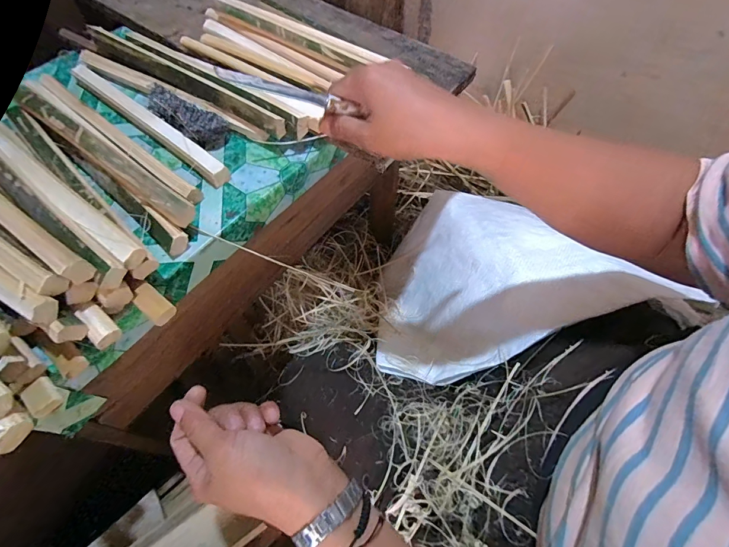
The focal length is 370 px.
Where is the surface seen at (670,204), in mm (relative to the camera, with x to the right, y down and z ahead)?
(242, -55, 296)

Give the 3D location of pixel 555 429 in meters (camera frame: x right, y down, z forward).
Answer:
(0.170, 0.139, 0.334)

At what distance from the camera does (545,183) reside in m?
0.306

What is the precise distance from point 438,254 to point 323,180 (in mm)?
239

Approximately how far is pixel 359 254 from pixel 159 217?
0.471 meters

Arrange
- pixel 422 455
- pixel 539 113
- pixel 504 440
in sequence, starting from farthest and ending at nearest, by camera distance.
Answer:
pixel 539 113, pixel 422 455, pixel 504 440

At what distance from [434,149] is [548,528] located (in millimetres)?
287

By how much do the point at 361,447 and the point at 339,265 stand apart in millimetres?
373

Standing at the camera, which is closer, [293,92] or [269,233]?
[293,92]

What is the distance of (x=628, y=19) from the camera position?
0.584 meters

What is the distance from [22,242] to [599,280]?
572mm

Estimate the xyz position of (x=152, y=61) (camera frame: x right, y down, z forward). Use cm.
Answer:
(-25.5, -25.4, 44.9)

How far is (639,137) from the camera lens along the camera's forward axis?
705mm

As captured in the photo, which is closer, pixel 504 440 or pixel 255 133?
pixel 504 440

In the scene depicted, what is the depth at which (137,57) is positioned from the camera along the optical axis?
0.456 m

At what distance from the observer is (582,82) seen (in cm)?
66.0

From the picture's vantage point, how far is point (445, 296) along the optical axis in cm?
57.5

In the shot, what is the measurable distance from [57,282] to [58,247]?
0.026 meters

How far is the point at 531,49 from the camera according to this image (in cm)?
63.4

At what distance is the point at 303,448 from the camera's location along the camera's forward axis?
0.908ft

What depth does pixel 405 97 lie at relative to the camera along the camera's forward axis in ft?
0.903

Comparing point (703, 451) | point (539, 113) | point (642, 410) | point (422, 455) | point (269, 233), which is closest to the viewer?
point (703, 451)

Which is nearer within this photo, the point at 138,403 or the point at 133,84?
the point at 138,403
